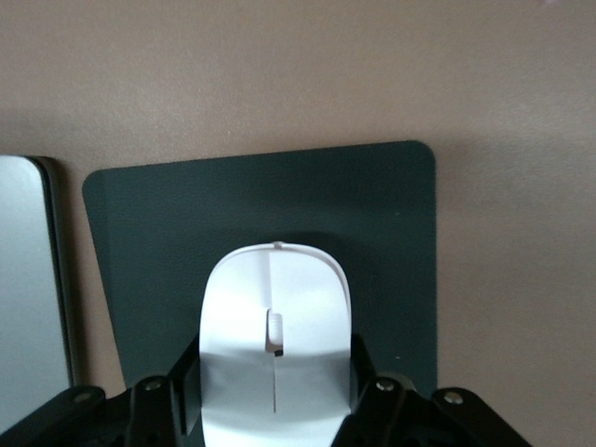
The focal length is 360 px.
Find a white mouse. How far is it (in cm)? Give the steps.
Pixel: (276, 331)
Edge pixels: (199, 344), (349, 344)
Span in pixels = 349 - 199 = 150 px
True span ≈ 5.5 cm
Depth = focal length × true span / span in pixels = 360 × 5.5 / 150 = 13.2 cm
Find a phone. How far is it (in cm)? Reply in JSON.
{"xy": [38, 365], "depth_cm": 17.6}
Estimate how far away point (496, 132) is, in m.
0.16
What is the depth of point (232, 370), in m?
0.13
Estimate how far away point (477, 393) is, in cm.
19.0
